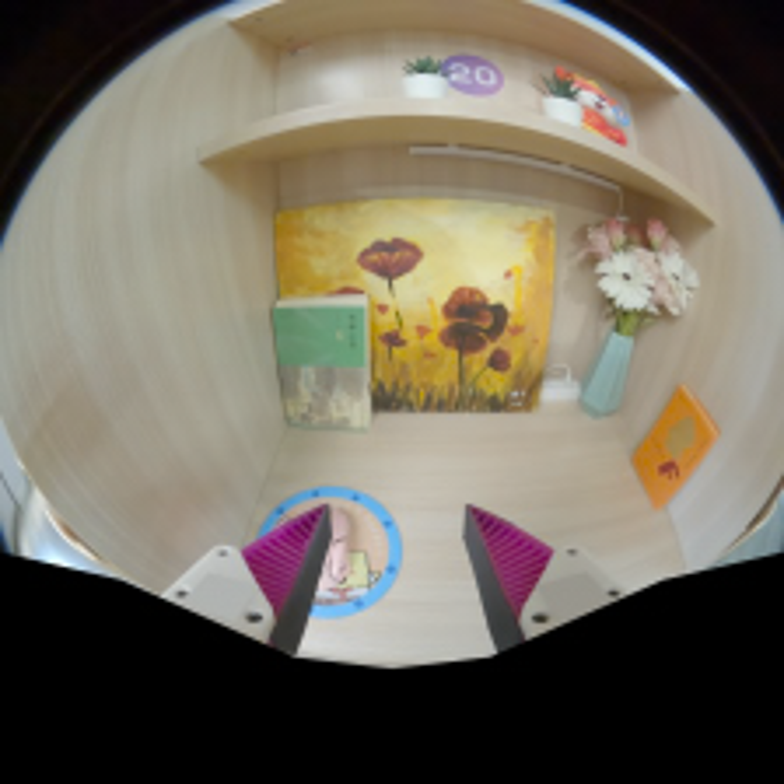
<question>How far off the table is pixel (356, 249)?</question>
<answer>Its height is 12.2in.</answer>
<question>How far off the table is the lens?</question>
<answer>It's 16.2in up.</answer>
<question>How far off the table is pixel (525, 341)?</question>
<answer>Its height is 6.1in.</answer>
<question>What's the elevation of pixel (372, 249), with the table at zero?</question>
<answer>Its height is 12.1in.</answer>
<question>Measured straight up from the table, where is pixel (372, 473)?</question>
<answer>It's 0.0in up.</answer>
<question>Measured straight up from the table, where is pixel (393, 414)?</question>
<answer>It's 0.0in up.</answer>
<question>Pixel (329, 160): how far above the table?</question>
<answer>It's 18.9in up.</answer>
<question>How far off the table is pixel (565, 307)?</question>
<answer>It's 7.6in up.</answer>
